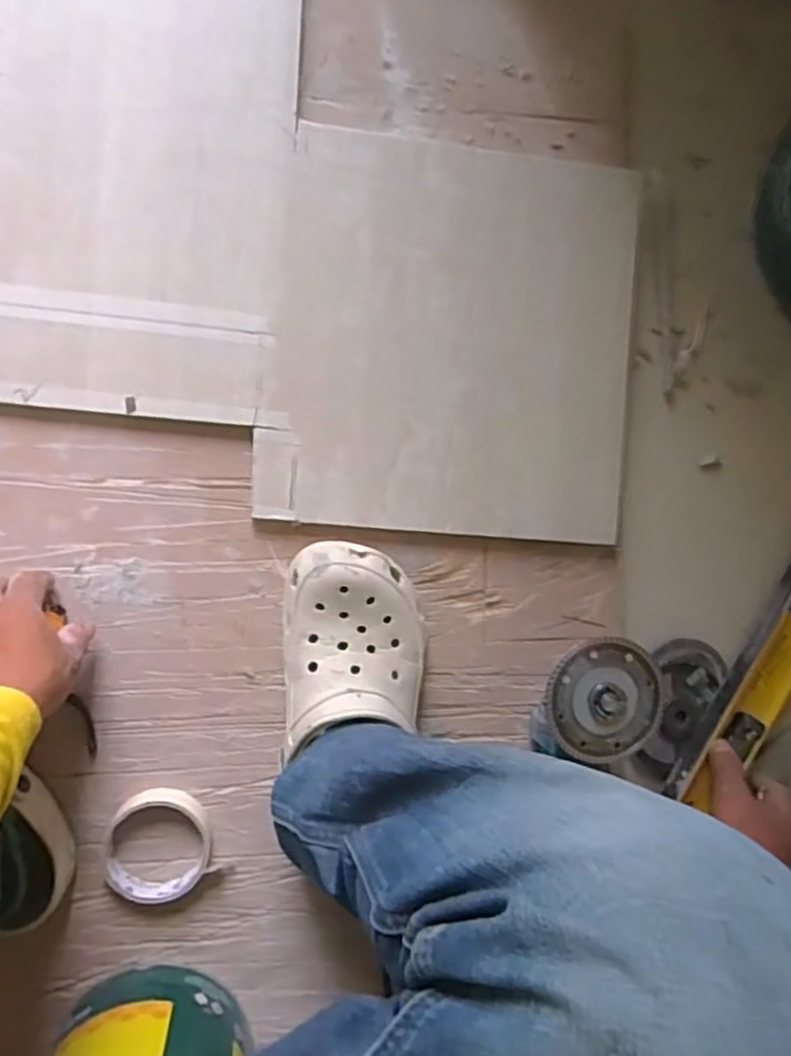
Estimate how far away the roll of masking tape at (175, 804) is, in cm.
58.9
